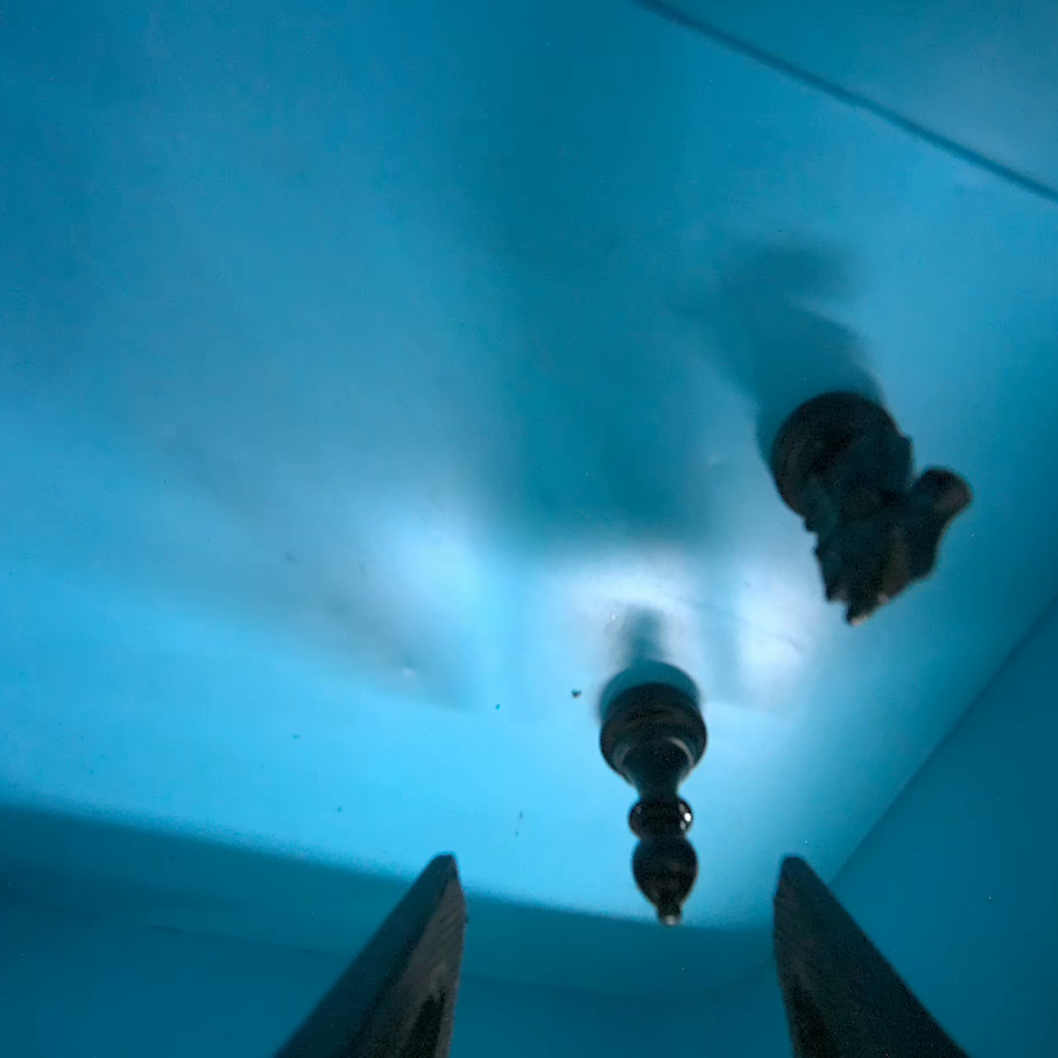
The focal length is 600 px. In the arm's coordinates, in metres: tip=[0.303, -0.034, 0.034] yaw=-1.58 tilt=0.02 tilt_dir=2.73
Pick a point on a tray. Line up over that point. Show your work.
Tray: at (149, 459)
Where the gripper would land: (612, 755)
Error right in the picture ~ -0.069 m
Error up in the picture ~ 0.058 m
Picture right, in the arm's axes = (cos(yaw), sin(yaw)) = (cos(-1.58), sin(-1.58)) = (-0.009, -1.000)
Picture up, in the arm's axes = (-sin(yaw), cos(yaw)) = (1.000, -0.009)
Move = error right * picture right + error up * picture up = -0.069 * (-0.009, -1.000) + 0.058 * (1.000, -0.009) = (0.059, 0.068) m
New position = tip + move = (0.303, -0.034) + (0.059, 0.068) = (0.362, 0.034) m
Length of the move = sqrt(0.059**2 + 0.068**2) = 0.090 m
Lined up before moving (within 0.02 m)? 0.090 >= 0.02, so no
